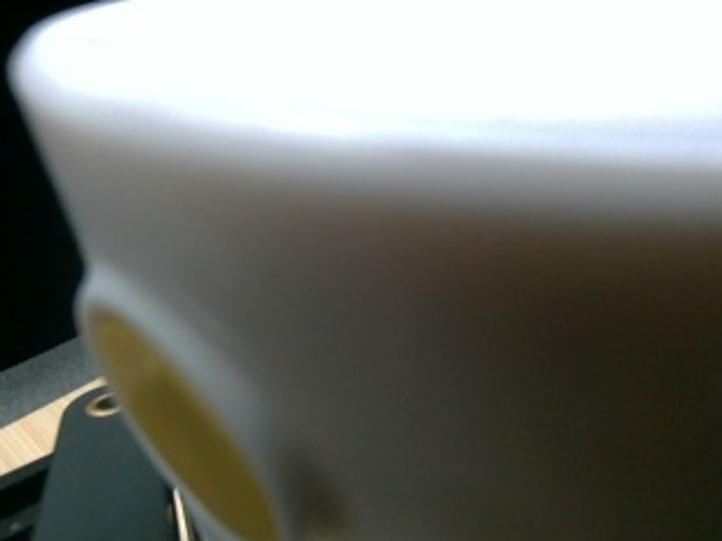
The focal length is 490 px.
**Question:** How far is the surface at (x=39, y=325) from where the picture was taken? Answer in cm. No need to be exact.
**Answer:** Close to 141 cm.

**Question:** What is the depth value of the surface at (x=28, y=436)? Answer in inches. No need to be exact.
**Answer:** About 19 in.

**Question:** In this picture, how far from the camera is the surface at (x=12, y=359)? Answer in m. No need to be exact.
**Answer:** Somewhere near 1.41 m.

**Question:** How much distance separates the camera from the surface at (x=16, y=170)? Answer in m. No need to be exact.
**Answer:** I'd say 1.12 m.

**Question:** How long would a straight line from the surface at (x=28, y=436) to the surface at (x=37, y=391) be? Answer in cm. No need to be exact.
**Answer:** 114 cm

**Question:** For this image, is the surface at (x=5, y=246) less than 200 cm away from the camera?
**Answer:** Yes.

